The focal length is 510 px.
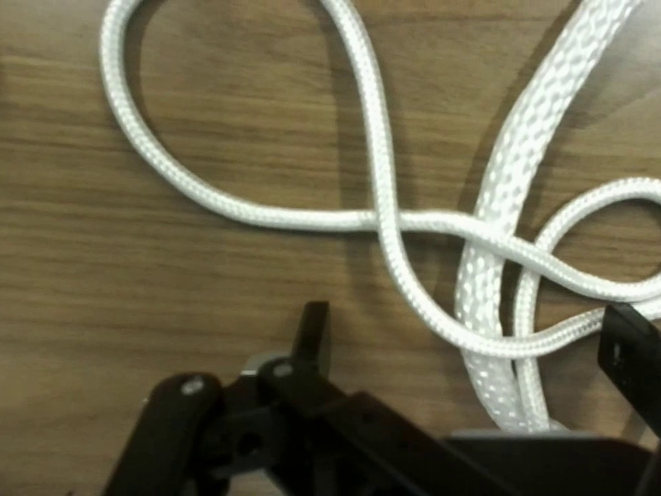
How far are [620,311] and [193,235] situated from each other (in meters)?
0.13

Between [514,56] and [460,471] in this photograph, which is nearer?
[460,471]

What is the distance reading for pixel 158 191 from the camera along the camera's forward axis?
16.2cm

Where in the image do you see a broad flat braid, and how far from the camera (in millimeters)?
[526,135], 138 millimeters

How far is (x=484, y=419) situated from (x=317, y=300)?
0.07 m

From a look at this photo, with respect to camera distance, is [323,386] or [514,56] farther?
[514,56]

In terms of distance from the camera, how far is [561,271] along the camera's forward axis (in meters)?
0.14

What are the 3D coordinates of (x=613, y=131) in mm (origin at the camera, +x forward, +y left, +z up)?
(149, -86, 36)

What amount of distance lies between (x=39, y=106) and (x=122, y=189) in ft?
0.11

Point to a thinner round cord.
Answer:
(328, 220)

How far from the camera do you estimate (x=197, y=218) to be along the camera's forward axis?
0.16m

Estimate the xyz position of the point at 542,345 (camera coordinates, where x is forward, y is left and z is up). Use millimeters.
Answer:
(151, -66, -30)

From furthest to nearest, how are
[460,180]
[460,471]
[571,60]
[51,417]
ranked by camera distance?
[51,417] > [460,180] > [571,60] > [460,471]

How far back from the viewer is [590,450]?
0.09 metres

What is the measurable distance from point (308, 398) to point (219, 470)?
0.03m

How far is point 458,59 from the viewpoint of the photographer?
147 mm

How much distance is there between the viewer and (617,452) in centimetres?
8.8

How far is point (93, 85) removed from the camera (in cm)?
15.7

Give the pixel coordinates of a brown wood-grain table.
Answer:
[67, 289]

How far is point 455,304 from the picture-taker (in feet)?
0.52
